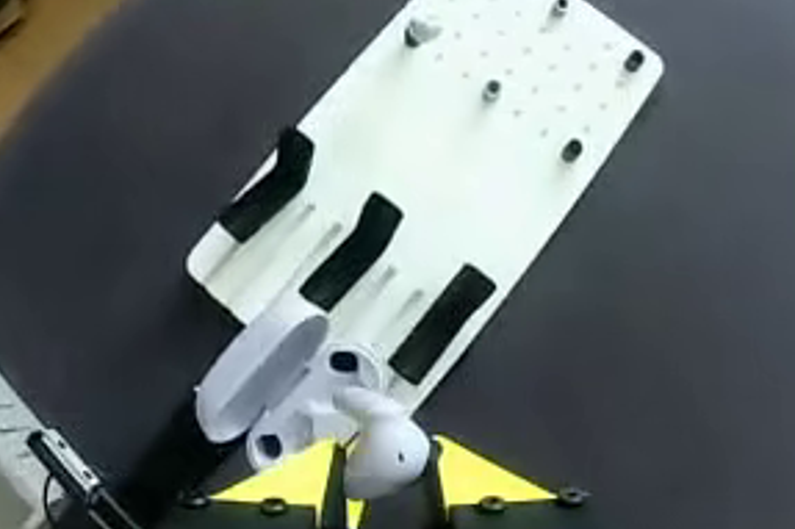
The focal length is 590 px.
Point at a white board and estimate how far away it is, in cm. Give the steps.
Pixel: (477, 173)
Edges: (327, 92), (536, 255)
Size in pixels = √((536 − 327)² + (255 − 92)²) = 265 px
Real size ≈ 16.0 cm
Distance from the camera = focal length × real size / size in pixels = 590 × 16.0 / 265 = 35.6 cm
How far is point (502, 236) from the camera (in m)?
0.336
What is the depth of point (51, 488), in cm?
26.9
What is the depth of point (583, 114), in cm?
34.9
